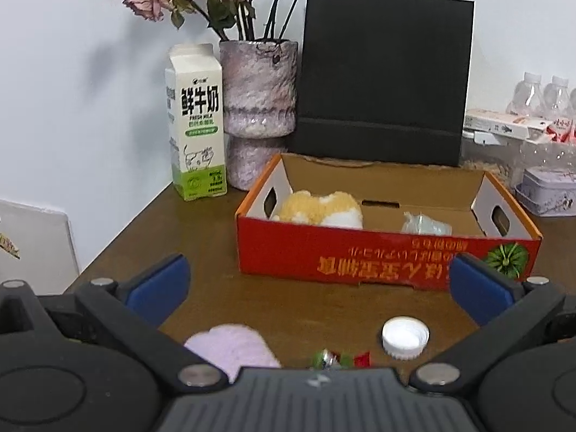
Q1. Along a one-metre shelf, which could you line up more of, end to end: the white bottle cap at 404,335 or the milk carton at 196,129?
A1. The white bottle cap.

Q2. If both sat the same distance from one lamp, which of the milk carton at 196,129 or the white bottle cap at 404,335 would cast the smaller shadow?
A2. The white bottle cap.

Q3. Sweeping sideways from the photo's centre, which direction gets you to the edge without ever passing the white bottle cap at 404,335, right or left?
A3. Left.

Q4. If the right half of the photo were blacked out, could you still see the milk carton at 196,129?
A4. Yes.

